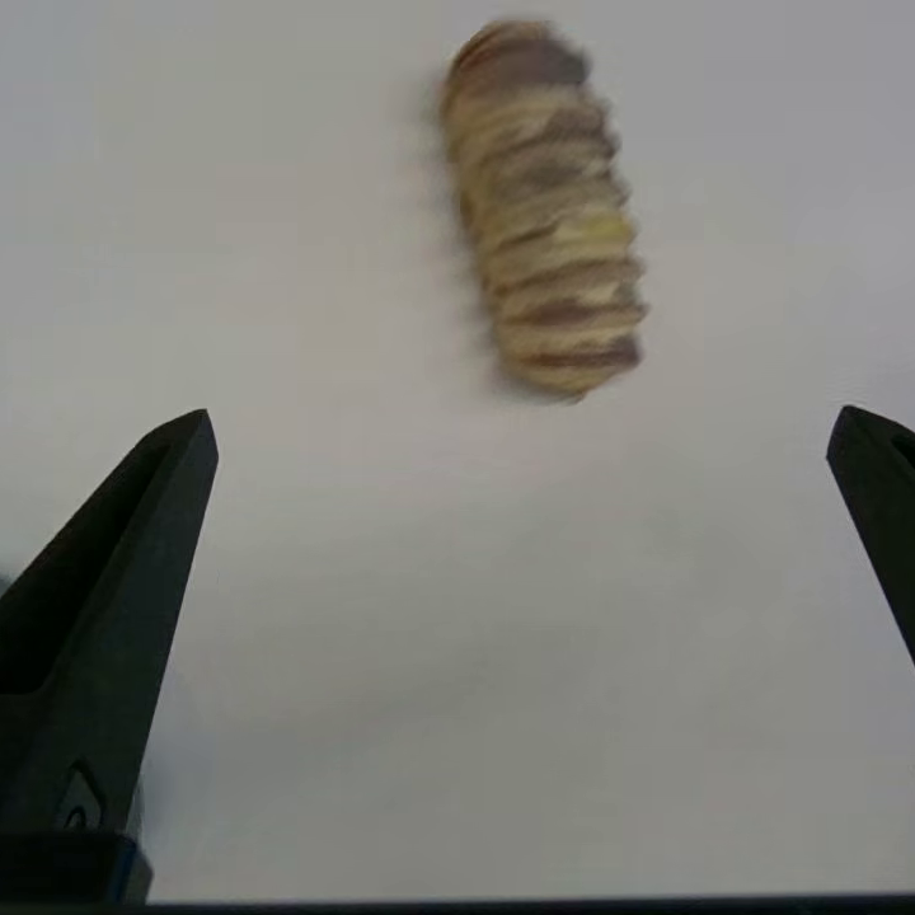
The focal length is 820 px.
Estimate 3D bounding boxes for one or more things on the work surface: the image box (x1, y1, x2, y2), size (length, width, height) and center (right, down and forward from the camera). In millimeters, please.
brown striped corn cob: [442, 20, 646, 395]; [147, 59, 43]; [32, -100, 341] mm

